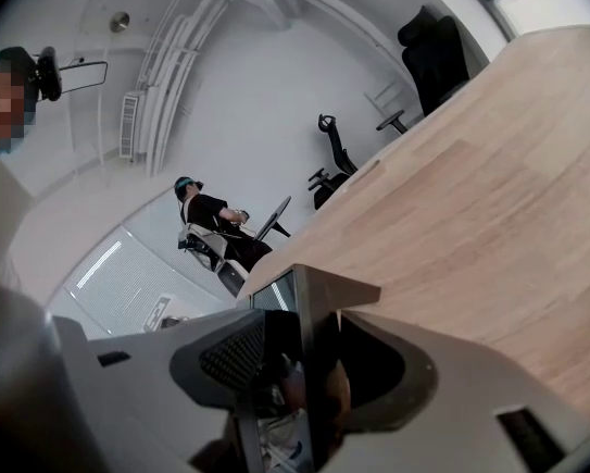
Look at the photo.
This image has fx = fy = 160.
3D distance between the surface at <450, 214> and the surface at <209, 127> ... 2.79m
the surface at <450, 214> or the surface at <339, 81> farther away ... the surface at <339, 81>
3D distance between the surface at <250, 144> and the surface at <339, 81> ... 1.36m
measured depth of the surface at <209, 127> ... 1.97m
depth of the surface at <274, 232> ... 2.73m
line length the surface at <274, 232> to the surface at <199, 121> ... 2.11m
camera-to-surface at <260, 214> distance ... 2.64m
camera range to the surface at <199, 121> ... 1.93m
